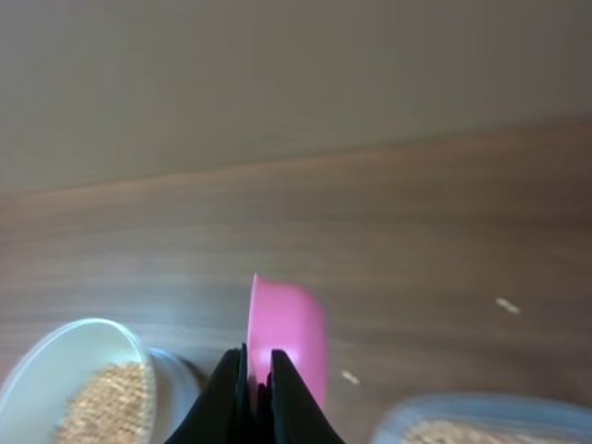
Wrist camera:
- Please report the distance between the lens and point (343, 248).
- ~0.427 meters
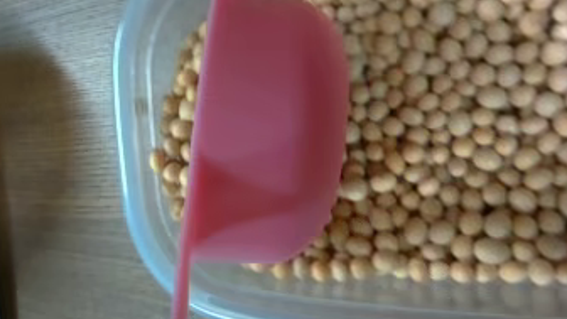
- Please report the distance between the lens and point (432, 279).
- ~0.162 meters
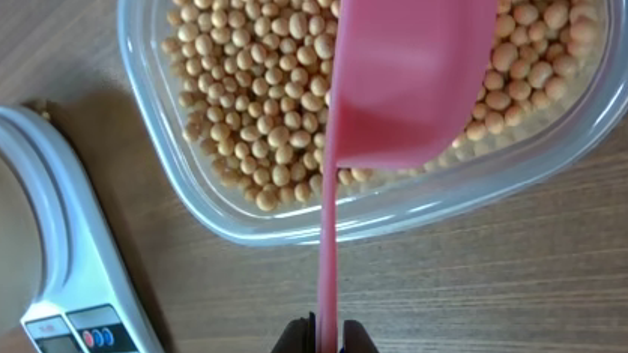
- Please report the distance between the lens and point (477, 287).
- ~0.209 meters
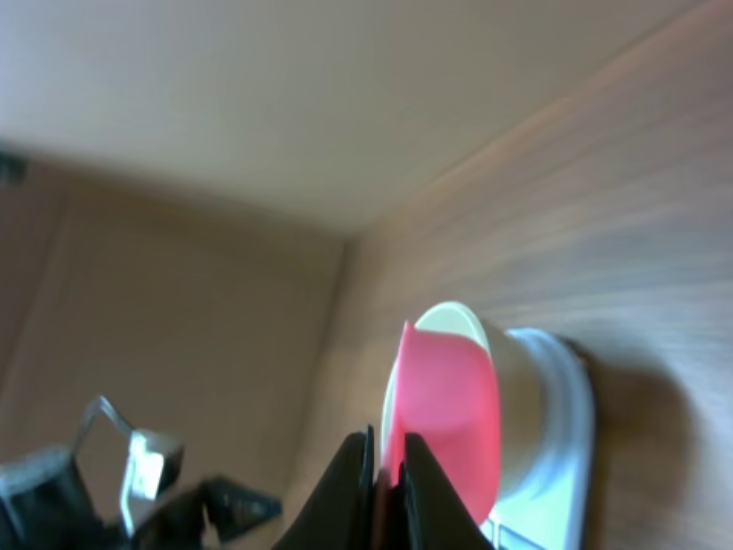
- Please report the distance between the lens and point (683, 101).
- ~0.359 meters
